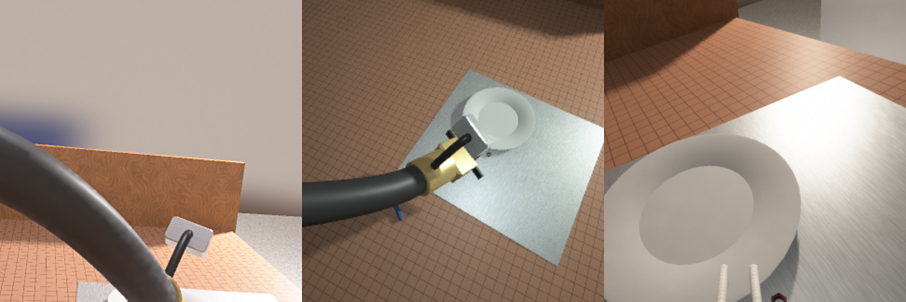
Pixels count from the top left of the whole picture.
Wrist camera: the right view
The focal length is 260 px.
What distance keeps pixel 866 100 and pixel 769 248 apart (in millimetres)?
235

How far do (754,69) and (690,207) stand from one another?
0.294m

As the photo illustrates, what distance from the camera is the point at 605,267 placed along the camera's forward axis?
0.187 metres

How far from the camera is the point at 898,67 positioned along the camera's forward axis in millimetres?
381

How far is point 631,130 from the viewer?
35.3 cm

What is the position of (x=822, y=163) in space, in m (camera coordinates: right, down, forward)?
(0.066, 0.012, 0.259)

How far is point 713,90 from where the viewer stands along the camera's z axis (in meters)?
0.407

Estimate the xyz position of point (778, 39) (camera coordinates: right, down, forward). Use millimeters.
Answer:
(49, -233, 538)

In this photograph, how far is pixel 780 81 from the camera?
399 mm

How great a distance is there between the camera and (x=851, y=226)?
205mm

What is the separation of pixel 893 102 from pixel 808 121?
4.17 inches

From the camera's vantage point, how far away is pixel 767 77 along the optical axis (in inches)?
16.35

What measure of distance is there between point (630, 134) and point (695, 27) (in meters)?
0.446

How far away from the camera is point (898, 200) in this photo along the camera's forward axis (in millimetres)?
218
